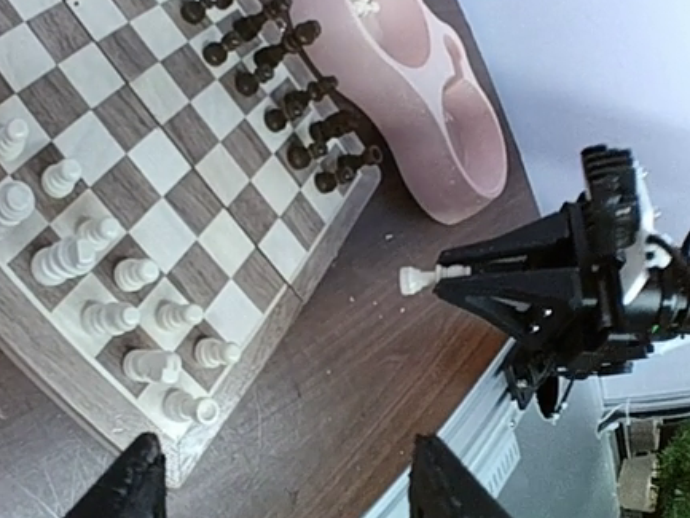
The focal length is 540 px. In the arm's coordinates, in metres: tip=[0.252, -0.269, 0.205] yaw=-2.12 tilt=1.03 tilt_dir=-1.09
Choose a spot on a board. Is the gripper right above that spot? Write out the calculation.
Board: pixel (48, 27)
Going straight down, the gripper lands at: (30, 407)
Error right in the image ≈ -0.033 m (measured in the arm's xy plane; from this camera angle, the point appears right of the landing spot)
Error up in the image ≈ 0.193 m
Image right, in the arm's axes = (cos(yaw), sin(yaw)) = (cos(-2.12), sin(-2.12)) = (-0.522, -0.853)
Image up, in the arm's axes = (-sin(yaw), cos(yaw)) = (0.853, -0.522)
Move = error right × image right + error up × image up = -0.033 × (-0.522, -0.853) + 0.193 × (0.853, -0.522) = (0.182, -0.073) m
Target = tip + move = (0.252, -0.269) + (0.182, -0.073) = (0.434, -0.342) m
Distance to move = √(0.182² + (-0.073)²) = 0.196 m
Lined up (within 0.02 m)? 0.196 ≥ 0.02, so no
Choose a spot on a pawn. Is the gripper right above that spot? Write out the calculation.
Pawn: pixel (214, 351)
Going straight down, the gripper lands at: (30, 407)
Error right in the image ≈ 0.082 m
Error up in the image ≈ 0.037 m
Image right, in the arm's axes = (cos(yaw), sin(yaw)) = (cos(-2.12), sin(-2.12)) = (-0.522, -0.853)
Image up, in the arm's axes = (-sin(yaw), cos(yaw)) = (0.853, -0.522)
Move = error right × image right + error up × image up = 0.082 × (-0.522, -0.853) + 0.037 × (0.853, -0.522) = (-0.011, -0.089) m
Target = tip + move = (0.252, -0.269) + (-0.011, -0.089) = (0.241, -0.358) m
Distance to move = √((-0.011)² + (-0.089)²) = 0.090 m
Lined up (within 0.02 m)? 0.090 ≥ 0.02, so no
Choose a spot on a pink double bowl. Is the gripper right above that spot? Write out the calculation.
Pink double bowl: pixel (391, 80)
Going straight down, the gripper lands at: (30, 407)
Error right in the image ≈ 0.242 m
Error up in the image ≈ 0.270 m
Image right, in the arm's axes = (cos(yaw), sin(yaw)) = (cos(-2.12), sin(-2.12)) = (-0.522, -0.853)
Image up, in the arm's axes = (-sin(yaw), cos(yaw)) = (0.853, -0.522)
Move = error right × image right + error up × image up = 0.242 × (-0.522, -0.853) + 0.270 × (0.853, -0.522) = (0.104, -0.347) m
Target = tip + move = (0.252, -0.269) + (0.104, -0.347) = (0.356, -0.616) m
Distance to move = √(0.104² + (-0.347)²) = 0.362 m
Lined up (within 0.02 m)? 0.362 ≥ 0.02, so no
